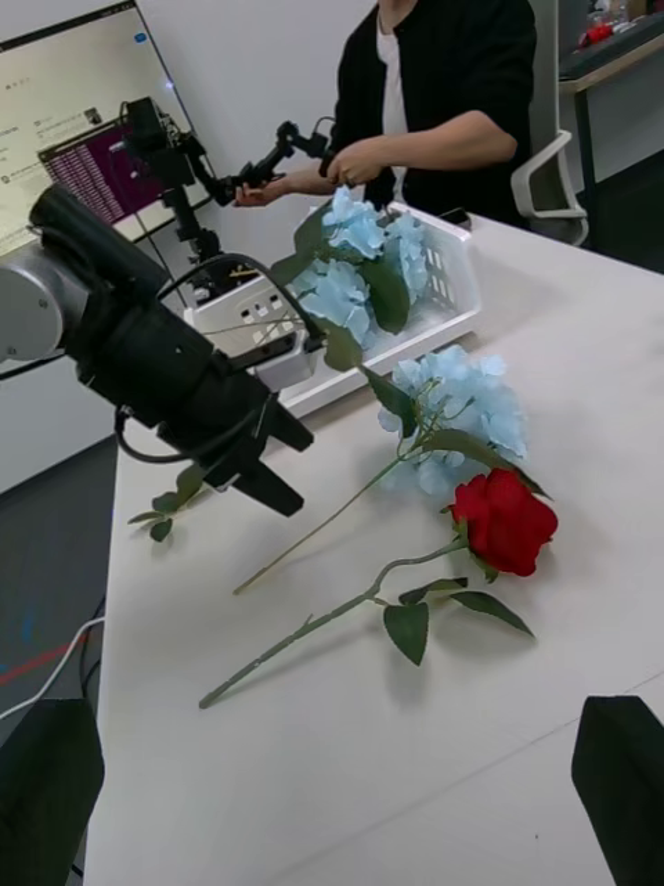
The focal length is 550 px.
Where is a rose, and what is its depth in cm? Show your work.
Location: (506, 518)
Edge pixels: (466, 483), (537, 557)
Size in pixels = √((537 - 466)² + (557 - 483)²) = 103 px
True size ≈ 7.3 cm
Depth = focal length × true size / size in pixels = 550 × 7.3 / 103 = 39.0 cm
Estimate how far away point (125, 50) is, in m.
1.788
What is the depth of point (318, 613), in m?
0.458
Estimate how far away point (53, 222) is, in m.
0.355
